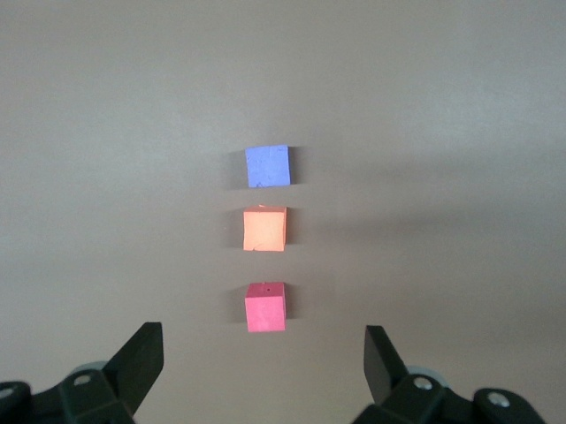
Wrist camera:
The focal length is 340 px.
Reaching the small matte orange foam cube at pixel 263,221 means the fingers travel 2.3 cm to the left, 2.2 cm up and 36.2 cm forward.
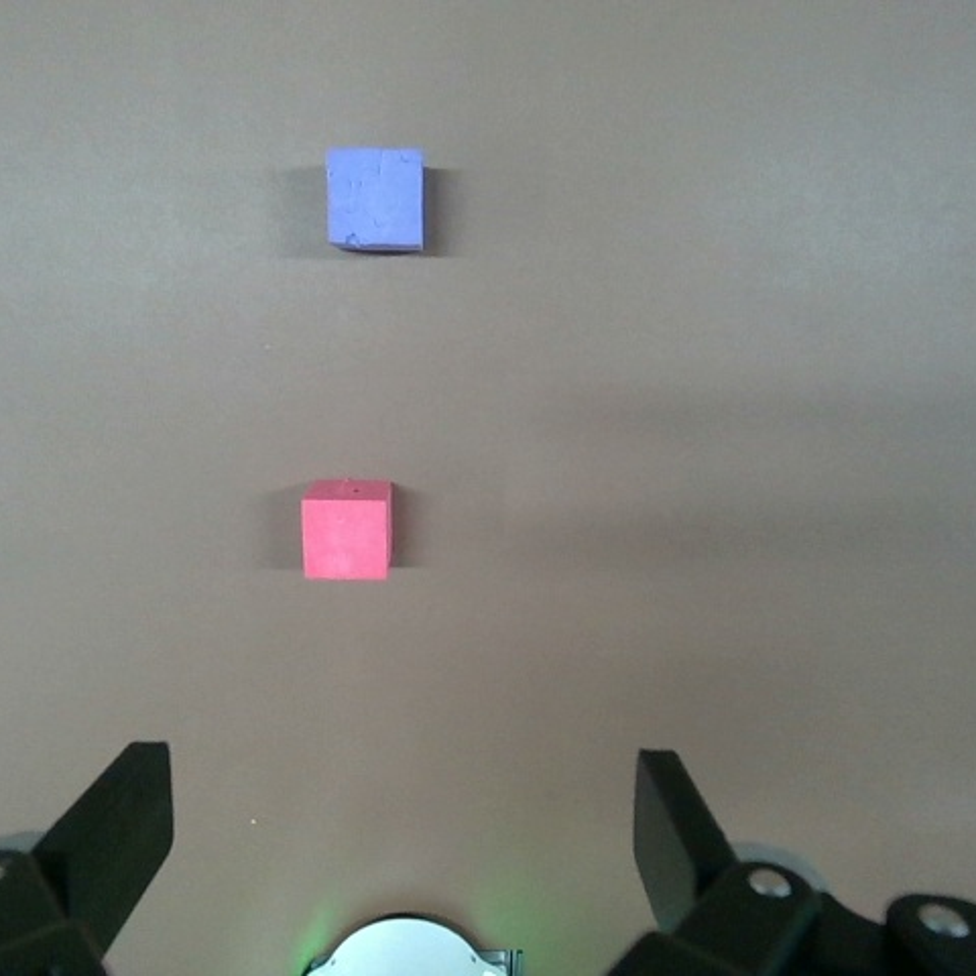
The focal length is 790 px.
Reaching the purple-blue cube at pixel 377,184 means the fingers travel 4.0 cm to the left, 23.2 cm up and 36.3 cm forward.
